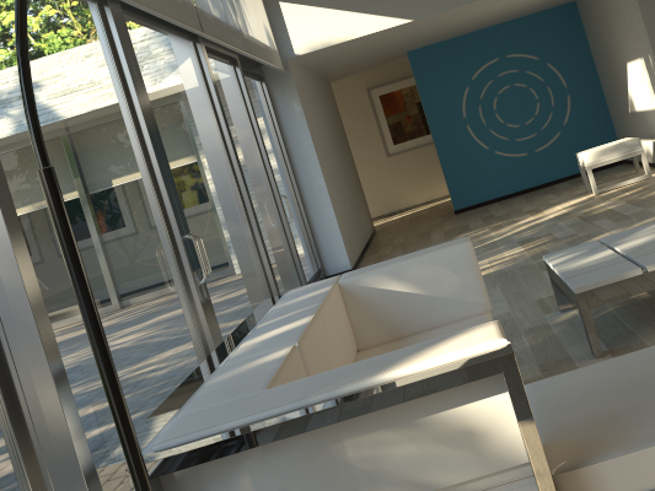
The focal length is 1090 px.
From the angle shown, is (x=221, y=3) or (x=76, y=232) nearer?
(x=76, y=232)

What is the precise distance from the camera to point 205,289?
504 centimetres

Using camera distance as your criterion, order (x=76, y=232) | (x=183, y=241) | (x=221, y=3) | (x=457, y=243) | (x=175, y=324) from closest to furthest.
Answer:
(x=76, y=232), (x=457, y=243), (x=175, y=324), (x=183, y=241), (x=221, y=3)

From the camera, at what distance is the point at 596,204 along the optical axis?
33.1 feet

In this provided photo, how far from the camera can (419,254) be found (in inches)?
166

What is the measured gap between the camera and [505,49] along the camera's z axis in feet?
45.1

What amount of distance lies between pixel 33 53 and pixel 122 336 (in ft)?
3.36

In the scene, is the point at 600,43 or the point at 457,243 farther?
the point at 600,43

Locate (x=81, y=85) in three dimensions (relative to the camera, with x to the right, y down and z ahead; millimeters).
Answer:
(-939, -618, 4241)

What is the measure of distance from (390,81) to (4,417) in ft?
49.5

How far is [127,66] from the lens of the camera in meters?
4.83

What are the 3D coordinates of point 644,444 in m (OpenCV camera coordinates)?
(0.63, 0.40, 2.16)

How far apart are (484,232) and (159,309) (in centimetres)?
671

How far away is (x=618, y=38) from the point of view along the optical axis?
11.7 meters

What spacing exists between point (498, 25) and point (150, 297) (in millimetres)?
10259

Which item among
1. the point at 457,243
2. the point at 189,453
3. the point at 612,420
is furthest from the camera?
the point at 457,243

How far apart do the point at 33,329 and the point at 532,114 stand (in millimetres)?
11404

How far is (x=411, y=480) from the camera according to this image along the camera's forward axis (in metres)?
2.20

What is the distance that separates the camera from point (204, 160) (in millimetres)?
6061

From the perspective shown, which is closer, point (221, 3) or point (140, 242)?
point (140, 242)

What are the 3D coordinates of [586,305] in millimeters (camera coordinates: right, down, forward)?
(1064, 247, 4442)

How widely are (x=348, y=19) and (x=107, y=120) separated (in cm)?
637

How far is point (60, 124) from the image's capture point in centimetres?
387
